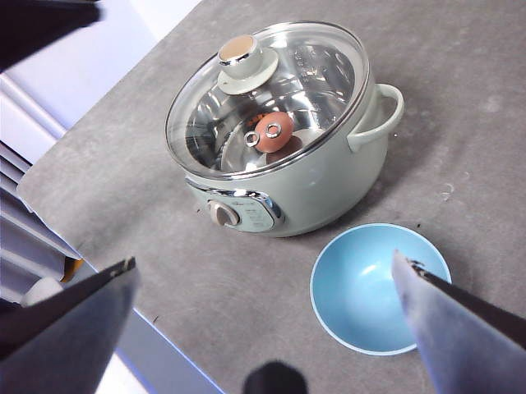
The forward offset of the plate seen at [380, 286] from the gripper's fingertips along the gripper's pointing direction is 19.3 cm.
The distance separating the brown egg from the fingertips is 32.6 cm.
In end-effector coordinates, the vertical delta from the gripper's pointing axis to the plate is 14.4 cm down.
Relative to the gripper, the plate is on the right.
